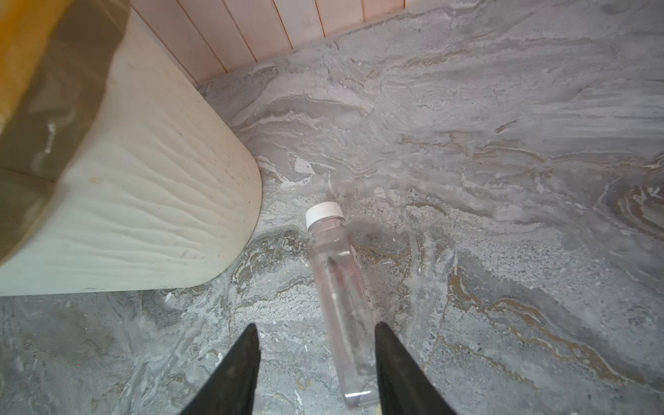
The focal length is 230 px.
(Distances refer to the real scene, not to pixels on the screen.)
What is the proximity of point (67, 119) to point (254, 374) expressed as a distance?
151 millimetres

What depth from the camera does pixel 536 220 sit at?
0.714ft

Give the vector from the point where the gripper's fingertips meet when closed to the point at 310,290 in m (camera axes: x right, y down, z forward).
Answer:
(-0.005, 0.042, 0.169)

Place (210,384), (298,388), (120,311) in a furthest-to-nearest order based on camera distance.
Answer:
(120,311) → (298,388) → (210,384)

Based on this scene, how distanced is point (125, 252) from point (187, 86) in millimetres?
149

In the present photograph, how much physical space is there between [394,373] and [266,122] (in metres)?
0.356

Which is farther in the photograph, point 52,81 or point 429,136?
point 429,136

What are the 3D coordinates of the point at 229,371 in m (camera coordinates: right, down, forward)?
(-0.025, 0.045, 0.067)

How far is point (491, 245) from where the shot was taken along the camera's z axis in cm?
22.2

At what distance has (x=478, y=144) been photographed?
0.256 metres

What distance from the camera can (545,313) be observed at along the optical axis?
195 millimetres

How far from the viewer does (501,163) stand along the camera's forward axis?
9.55 inches

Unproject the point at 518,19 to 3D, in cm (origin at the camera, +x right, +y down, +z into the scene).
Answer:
(25.3, -21.4, 28.9)

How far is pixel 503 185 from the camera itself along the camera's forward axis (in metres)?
0.235

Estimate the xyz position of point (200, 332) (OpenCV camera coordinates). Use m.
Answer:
(-0.145, 0.151, 0.291)

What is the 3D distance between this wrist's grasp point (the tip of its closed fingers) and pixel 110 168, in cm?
15.6

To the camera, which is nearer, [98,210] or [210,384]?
[210,384]

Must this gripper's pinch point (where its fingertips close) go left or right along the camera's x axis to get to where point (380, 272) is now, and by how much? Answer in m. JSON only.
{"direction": "right", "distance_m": 0.070}

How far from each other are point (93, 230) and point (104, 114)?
2.83 inches

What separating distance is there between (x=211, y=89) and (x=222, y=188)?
29.8cm

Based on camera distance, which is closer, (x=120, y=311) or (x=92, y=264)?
(x=92, y=264)

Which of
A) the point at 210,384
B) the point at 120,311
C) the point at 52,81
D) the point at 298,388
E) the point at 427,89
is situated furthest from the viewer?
the point at 120,311

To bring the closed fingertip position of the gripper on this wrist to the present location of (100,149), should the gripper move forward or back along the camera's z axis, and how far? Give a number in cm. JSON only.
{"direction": "forward", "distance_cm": 4.5}

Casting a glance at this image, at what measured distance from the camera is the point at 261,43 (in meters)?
0.432

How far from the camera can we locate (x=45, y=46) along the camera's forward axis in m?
0.112

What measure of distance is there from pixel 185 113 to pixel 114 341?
1.099 feet

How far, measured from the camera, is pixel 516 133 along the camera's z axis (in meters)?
0.247
